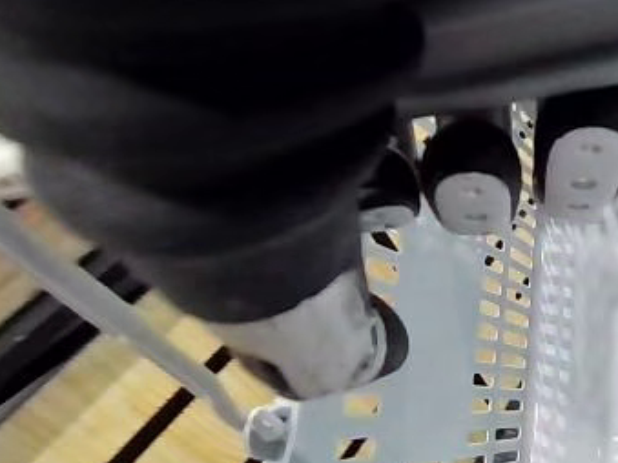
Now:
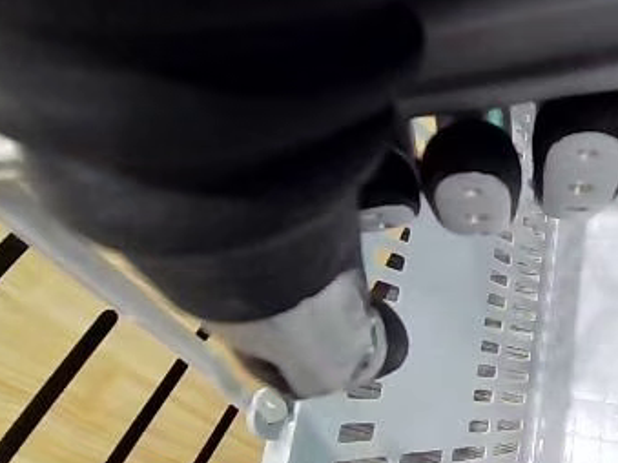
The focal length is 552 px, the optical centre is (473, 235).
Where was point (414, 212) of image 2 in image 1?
on the gripper
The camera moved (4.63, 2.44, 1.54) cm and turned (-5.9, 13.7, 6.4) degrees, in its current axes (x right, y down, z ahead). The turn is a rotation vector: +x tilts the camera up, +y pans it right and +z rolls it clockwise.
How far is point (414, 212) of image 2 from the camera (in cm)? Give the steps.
Same point in image 1: it moves with the camera, so can't triangulate
Depth ≈ 10.7 cm
